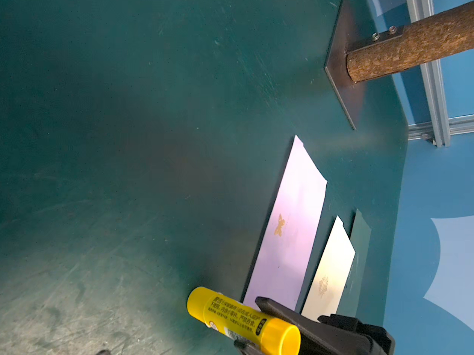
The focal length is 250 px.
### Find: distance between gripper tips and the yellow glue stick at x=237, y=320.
Around 86 millimeters, I'd say.

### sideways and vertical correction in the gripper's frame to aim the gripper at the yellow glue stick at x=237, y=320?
Shift 4 millimeters to the right and 60 millimeters down.

